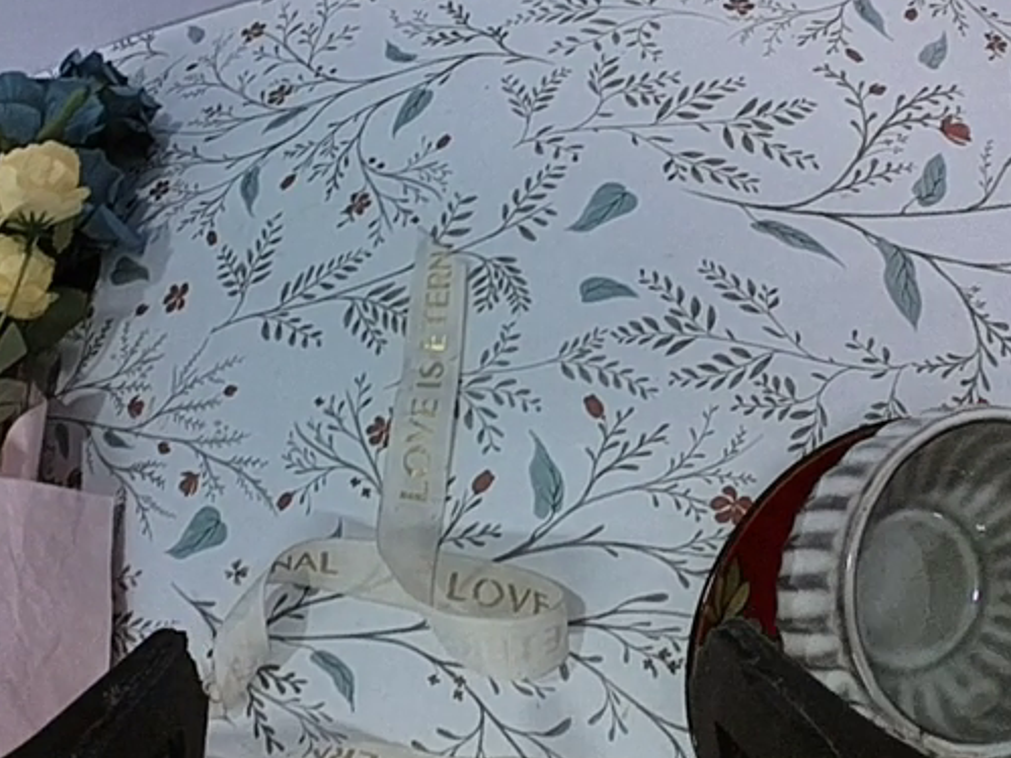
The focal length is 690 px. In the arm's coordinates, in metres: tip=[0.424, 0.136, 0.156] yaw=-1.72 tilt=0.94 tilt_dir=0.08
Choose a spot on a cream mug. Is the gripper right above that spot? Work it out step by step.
Cream mug: pixel (932, 556)
Where the gripper would land: (565, 642)
Error right in the picture: about 0.127 m
Error up in the picture: about 0.009 m
Picture right, in the arm's axes = (cos(yaw), sin(yaw)) = (cos(-1.72), sin(-1.72)) = (-0.149, -0.989)
Picture up, in the arm's axes = (-sin(yaw), cos(yaw)) = (0.989, -0.149)
Move = error right * picture right + error up * picture up = 0.127 * (-0.149, -0.989) + 0.009 * (0.989, -0.149) = (-0.010, -0.127) m
Goal = tip + move = (0.424, 0.136) + (-0.010, -0.127) = (0.414, 0.009) m
Length of the move = sqrt((-0.010)^2 + (-0.127)^2) = 0.127 m
Lined up (within 0.02 m)? 0.127 >= 0.02, so no
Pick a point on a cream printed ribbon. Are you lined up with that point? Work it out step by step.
Cream printed ribbon: pixel (402, 570)
Where the gripper would land: (565, 642)
Error right in the picture: about -0.062 m
Error up in the picture: about 0.029 m
Picture right, in the arm's axes = (cos(yaw), sin(yaw)) = (cos(-1.72), sin(-1.72)) = (-0.149, -0.989)
Picture up, in the arm's axes = (-sin(yaw), cos(yaw)) = (0.989, -0.149)
Move = error right * picture right + error up * picture up = -0.062 * (-0.149, -0.989) + 0.029 * (0.989, -0.149) = (0.038, 0.057) m
Goal = tip + move = (0.424, 0.136) + (0.038, 0.057) = (0.462, 0.193) m
Length of the move = sqrt(0.038^2 + 0.057^2) = 0.069 m
Lined up (within 0.02 m)? 0.069 >= 0.02, so no
